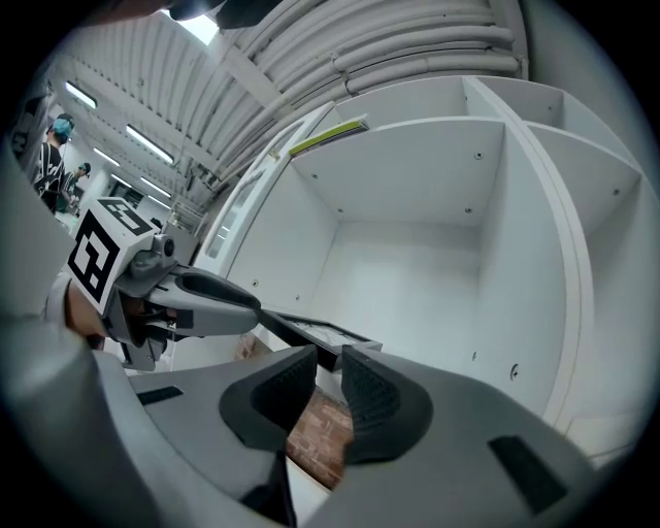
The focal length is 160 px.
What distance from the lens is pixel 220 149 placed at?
5.986 ft

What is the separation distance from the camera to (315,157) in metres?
0.28

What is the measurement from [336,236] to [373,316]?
0.26 m

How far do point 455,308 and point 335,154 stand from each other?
37.7cm

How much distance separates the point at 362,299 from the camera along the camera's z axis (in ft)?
1.20

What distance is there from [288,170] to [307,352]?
0.35 meters

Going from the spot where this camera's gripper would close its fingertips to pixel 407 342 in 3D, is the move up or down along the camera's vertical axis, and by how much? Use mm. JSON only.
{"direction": "down", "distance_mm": 102}

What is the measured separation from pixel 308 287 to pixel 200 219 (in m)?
3.40

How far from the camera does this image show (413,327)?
285 mm

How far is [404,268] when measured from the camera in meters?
0.34

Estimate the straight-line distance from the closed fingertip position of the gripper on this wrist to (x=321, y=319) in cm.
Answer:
30.9

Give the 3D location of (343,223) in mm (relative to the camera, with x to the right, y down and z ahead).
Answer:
(40, -136, 477)

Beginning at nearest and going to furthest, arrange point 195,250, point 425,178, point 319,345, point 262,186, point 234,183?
point 319,345 → point 425,178 → point 262,186 → point 195,250 → point 234,183

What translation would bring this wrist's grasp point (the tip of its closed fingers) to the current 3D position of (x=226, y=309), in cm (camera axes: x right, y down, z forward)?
(-8.5, -1.5, 1.2)

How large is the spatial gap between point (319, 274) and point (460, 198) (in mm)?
386

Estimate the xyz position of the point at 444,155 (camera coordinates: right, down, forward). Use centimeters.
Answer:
(17.4, -17.1, 17.6)

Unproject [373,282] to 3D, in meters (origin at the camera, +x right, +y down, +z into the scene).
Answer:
(0.102, 0.037, 0.365)

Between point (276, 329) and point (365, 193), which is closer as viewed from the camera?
point (276, 329)

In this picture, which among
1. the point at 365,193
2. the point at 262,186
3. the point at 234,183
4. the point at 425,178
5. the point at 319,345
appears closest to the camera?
the point at 319,345

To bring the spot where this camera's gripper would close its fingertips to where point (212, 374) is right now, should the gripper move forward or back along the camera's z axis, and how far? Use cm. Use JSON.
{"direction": "back", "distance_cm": 5.5}

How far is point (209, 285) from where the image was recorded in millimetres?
152

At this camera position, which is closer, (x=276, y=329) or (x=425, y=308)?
(x=276, y=329)

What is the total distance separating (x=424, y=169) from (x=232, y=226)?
14.60 inches

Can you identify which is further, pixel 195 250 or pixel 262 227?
pixel 195 250

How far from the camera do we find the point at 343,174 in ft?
0.98

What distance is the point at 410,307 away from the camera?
30.1cm

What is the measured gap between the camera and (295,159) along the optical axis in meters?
0.29
